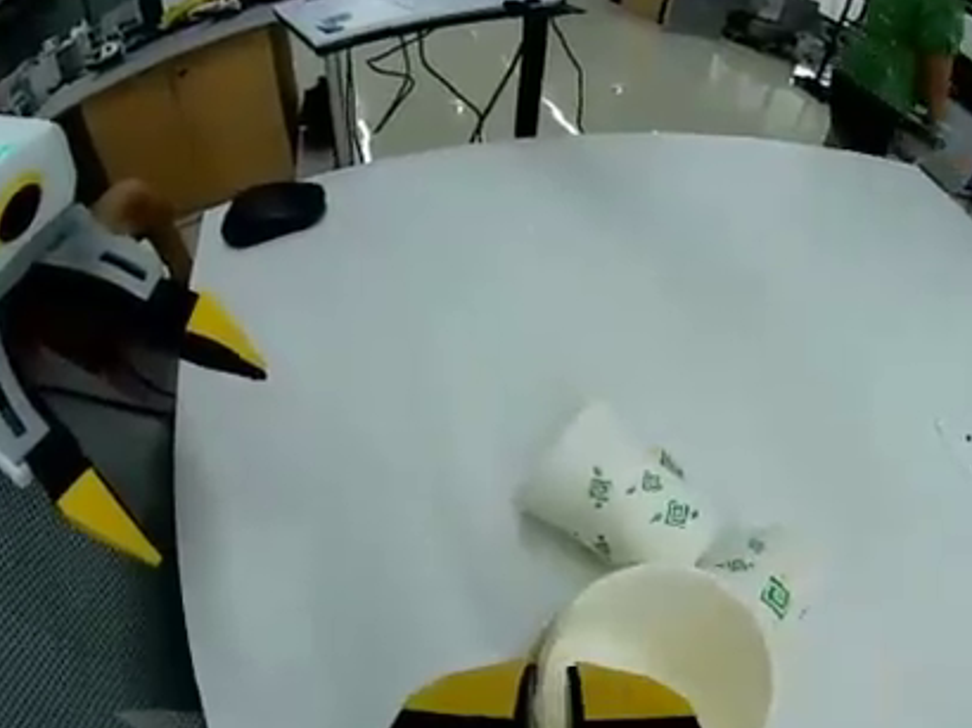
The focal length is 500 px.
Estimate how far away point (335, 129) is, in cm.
136.2
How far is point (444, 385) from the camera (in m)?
0.307
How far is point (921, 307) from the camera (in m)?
0.428
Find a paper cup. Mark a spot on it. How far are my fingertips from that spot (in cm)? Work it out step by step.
Where the fingertips would meet: at (588, 619), depth ≈ 12.8 cm
Paper cup: at (608, 489), depth ≈ 21.4 cm
Ahead = object depth − fingertip depth = 21.4 − 12.8 = 8.6 cm
Right of the fingertips ≈ 1.5 cm
Down from the fingertips ≈ -2.4 cm
Straight-line distance = √(ahead² + right² + down²) = √(8.6² + 1.5² + (-2.4)²) = 9.1 cm
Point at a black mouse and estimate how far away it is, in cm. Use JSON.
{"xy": [266, 214], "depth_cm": 34.8}
